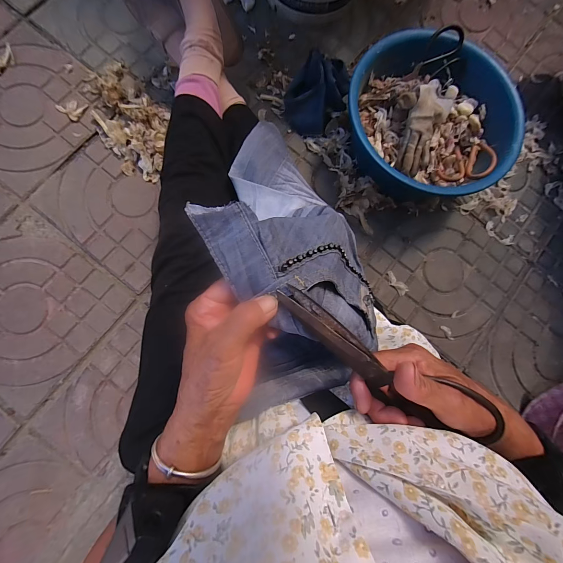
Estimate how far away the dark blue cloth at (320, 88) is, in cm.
61.3
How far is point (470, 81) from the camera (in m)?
0.521
